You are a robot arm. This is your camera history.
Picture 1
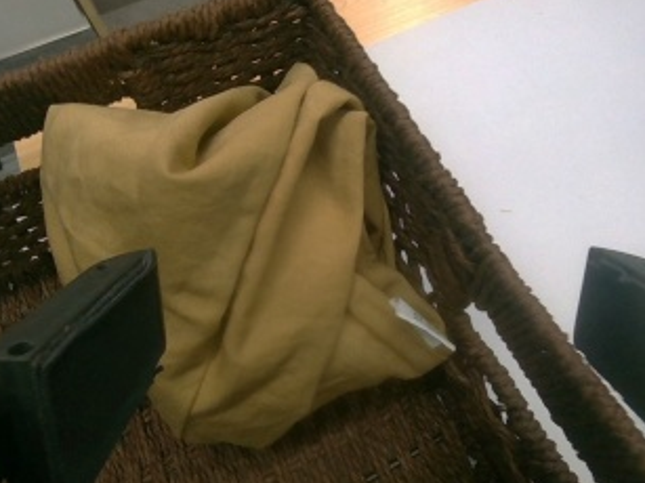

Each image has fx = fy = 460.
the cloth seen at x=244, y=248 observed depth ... 6.1 in.
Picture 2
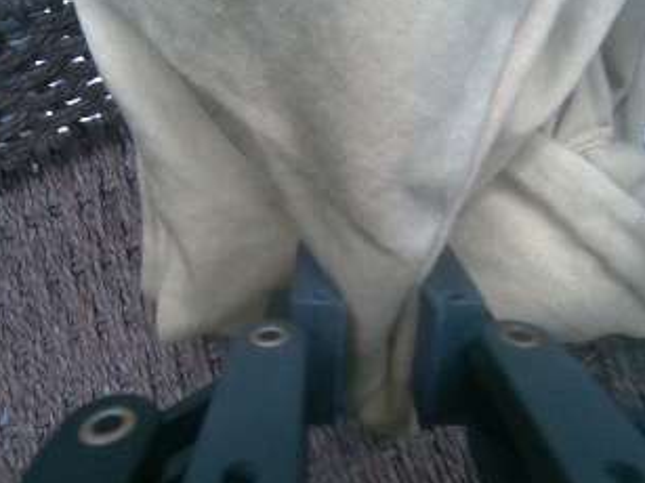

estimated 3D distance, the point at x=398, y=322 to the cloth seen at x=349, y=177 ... 1.2 in.
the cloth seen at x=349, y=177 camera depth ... 3.0 in.
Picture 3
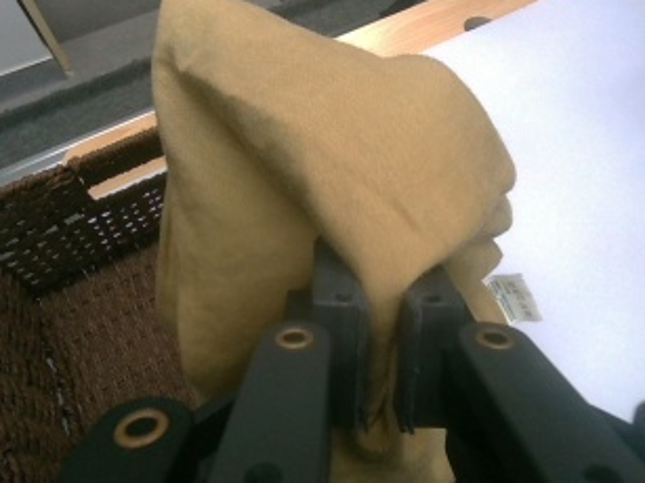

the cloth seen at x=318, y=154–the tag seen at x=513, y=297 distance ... 14.3 in.
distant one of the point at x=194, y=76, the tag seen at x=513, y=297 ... The tag seen at x=513, y=297.
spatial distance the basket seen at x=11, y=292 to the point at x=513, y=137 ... 19.3 in.
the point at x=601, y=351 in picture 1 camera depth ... 3.4 in.
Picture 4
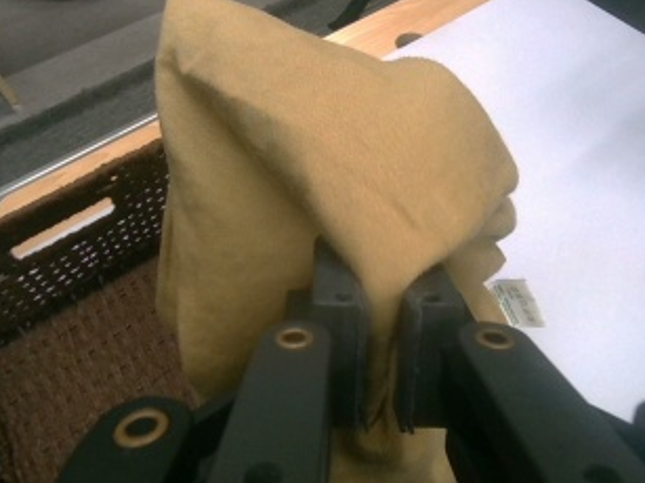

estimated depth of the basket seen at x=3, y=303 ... 14.2 in.
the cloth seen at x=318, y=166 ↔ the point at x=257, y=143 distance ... 0.5 in.
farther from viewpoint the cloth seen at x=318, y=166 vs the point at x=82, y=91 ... The point at x=82, y=91.
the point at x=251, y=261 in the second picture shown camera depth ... 3.9 in.
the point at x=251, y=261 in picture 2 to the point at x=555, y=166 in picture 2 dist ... 2.7 in.
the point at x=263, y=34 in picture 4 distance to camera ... 3.8 in.
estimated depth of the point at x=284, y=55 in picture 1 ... 8.7 in.
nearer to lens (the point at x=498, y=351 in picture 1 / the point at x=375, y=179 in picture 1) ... The point at x=375, y=179 in picture 1.
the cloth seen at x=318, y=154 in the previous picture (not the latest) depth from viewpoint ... 3.5 in.
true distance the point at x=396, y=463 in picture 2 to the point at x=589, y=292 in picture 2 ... 3.3 in.
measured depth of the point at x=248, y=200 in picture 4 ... 3.9 in.
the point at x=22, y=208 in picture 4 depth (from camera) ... 12.3 in.
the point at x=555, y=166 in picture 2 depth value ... 3.8 in.
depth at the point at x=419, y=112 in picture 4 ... 3.8 in.
